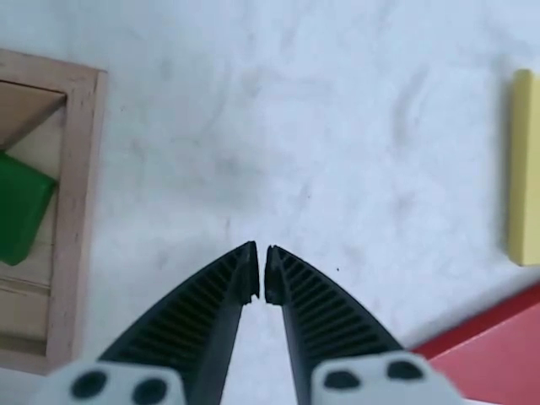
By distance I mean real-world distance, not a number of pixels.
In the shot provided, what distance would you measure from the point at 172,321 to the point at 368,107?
0.095 metres

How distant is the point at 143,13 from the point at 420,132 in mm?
105

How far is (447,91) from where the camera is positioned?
13.3 cm

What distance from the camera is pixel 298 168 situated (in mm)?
141

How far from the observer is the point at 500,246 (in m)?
0.145

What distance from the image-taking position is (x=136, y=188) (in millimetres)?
146

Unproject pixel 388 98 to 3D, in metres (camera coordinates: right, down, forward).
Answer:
(0.043, -0.035, 0.134)

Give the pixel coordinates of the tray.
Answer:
[79,194]

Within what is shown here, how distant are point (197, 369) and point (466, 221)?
0.369 ft

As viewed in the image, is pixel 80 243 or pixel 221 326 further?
pixel 80 243

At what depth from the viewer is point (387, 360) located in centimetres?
7.5

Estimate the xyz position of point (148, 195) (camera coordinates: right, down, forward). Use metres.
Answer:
(-0.044, -0.001, 0.146)

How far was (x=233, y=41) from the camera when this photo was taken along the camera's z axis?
0.434 feet

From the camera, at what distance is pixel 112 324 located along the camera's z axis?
16.0 cm

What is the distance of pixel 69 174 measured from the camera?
13.9cm

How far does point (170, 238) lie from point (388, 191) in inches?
3.34
